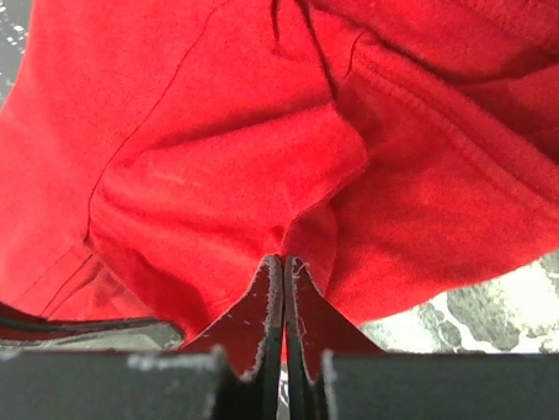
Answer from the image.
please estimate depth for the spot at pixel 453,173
Close to 161mm.

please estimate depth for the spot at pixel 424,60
Close to 159mm.

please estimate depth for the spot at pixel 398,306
Close to 202mm.

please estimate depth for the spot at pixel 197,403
Close to 33mm.

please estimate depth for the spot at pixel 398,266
Close to 193mm.

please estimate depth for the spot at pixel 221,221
Close to 235mm.

